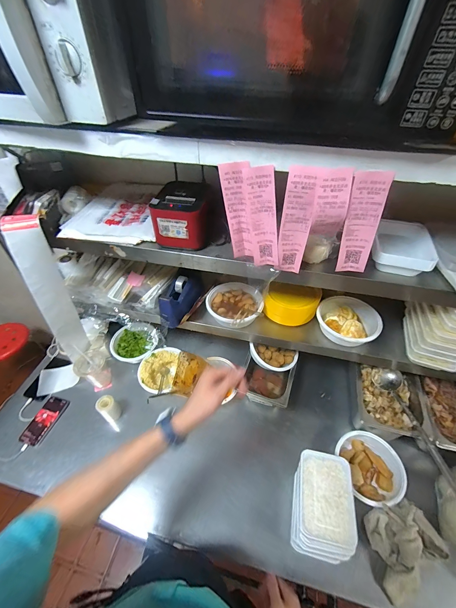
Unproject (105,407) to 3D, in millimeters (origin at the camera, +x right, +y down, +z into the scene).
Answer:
(-363, 307, 777)

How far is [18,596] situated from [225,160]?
2.026 feet

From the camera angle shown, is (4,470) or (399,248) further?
(4,470)

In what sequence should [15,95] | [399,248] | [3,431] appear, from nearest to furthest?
1. [15,95]
2. [399,248]
3. [3,431]

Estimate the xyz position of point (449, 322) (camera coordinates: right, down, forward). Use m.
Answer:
(0.489, 0.041, 0.579)

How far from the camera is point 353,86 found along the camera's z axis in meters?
0.400

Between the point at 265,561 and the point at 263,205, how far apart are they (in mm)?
775

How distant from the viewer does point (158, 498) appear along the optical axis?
0.702 metres

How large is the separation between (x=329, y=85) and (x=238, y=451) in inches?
34.10

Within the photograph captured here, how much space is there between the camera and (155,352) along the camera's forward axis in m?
0.924

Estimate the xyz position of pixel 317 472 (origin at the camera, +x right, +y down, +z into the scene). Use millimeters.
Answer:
(209, 394, 611)

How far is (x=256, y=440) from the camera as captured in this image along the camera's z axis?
80.1cm

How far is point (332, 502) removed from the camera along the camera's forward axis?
573mm

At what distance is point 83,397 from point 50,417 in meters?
0.100

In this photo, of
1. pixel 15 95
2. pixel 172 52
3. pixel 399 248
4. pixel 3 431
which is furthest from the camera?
pixel 3 431

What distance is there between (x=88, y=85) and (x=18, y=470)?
951 millimetres

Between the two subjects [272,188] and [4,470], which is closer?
[272,188]

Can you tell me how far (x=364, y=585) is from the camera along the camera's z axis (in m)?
0.588

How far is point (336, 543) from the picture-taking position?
538 mm

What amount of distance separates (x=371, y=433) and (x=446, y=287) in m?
0.434

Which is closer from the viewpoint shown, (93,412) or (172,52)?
(172,52)

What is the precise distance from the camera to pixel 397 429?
27.20 inches

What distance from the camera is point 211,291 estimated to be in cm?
81.8
